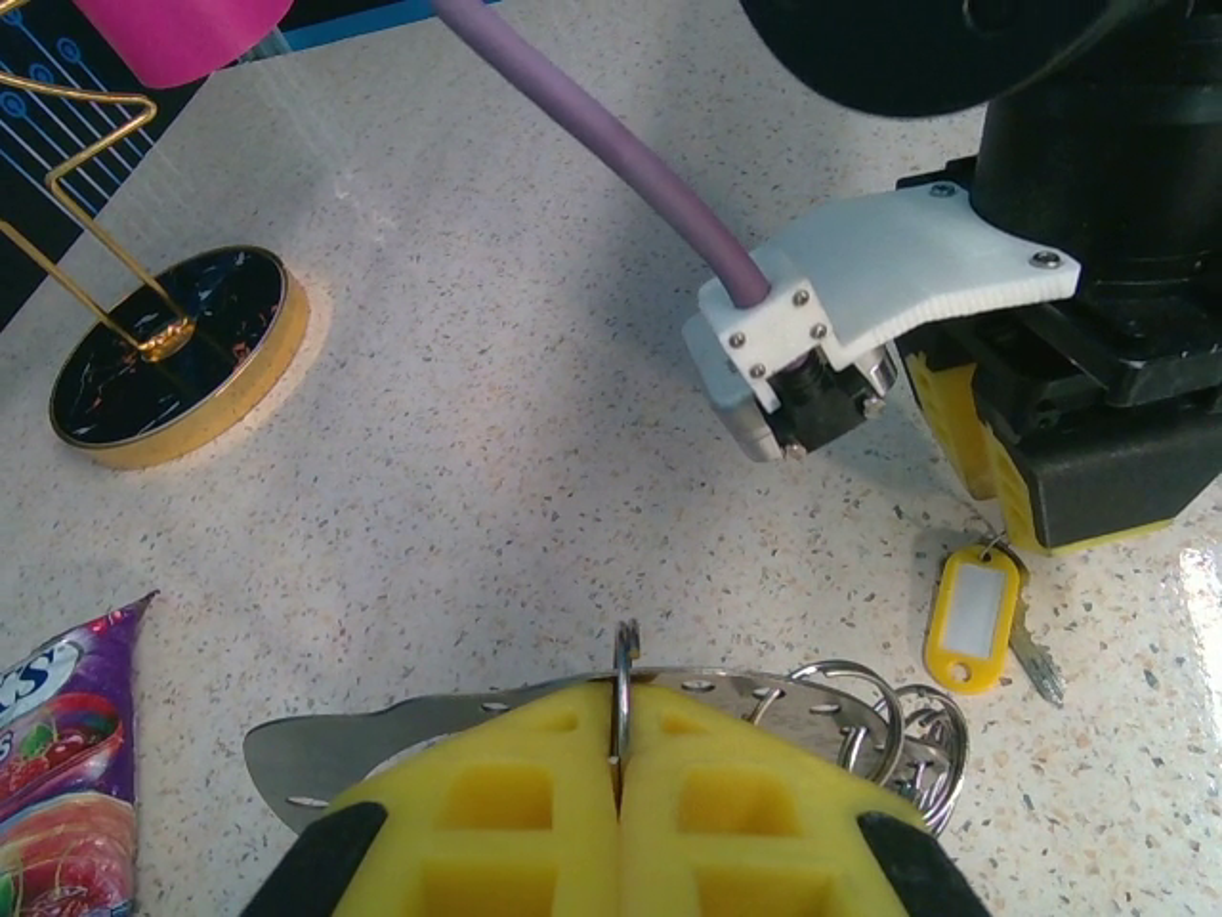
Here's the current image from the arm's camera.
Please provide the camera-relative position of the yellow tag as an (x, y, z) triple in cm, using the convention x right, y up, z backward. [11.8, -3.9, -23.5]
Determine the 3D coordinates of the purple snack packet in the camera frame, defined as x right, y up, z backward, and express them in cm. [-21.1, -9.5, -28.4]
